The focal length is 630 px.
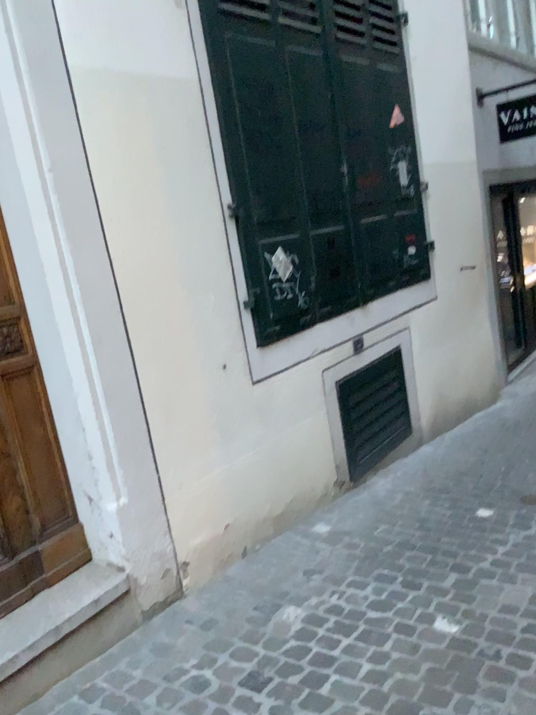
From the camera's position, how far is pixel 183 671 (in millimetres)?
2140

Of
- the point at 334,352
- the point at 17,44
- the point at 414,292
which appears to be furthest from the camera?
the point at 414,292

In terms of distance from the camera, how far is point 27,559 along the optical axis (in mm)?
2301

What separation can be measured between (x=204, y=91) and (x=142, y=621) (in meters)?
2.26

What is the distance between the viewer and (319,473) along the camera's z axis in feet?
11.6

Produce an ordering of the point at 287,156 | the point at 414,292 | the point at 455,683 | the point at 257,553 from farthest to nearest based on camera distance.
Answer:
the point at 414,292 > the point at 287,156 > the point at 257,553 > the point at 455,683

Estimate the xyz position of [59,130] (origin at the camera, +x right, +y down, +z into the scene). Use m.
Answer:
(-0.73, -0.80, 2.19)

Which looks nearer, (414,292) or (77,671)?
(77,671)

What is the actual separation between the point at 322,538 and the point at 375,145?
8.26 feet

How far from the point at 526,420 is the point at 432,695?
10.9 feet

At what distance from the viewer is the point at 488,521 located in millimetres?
3173

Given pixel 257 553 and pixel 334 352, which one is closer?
pixel 257 553

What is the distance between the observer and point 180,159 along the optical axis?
2673 mm

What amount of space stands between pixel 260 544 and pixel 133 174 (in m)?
1.82

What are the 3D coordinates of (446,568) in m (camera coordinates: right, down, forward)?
(0.78, 0.91, 2.72)

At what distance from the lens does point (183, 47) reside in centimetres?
271

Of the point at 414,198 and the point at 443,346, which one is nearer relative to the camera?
the point at 414,198

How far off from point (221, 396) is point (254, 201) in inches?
38.4

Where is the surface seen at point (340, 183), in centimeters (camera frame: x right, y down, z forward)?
(43, -103, 368)

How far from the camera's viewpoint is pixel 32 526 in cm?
236

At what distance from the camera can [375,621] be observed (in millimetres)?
2339

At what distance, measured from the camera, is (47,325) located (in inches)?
92.3

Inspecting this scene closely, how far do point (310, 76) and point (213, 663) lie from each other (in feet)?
9.65
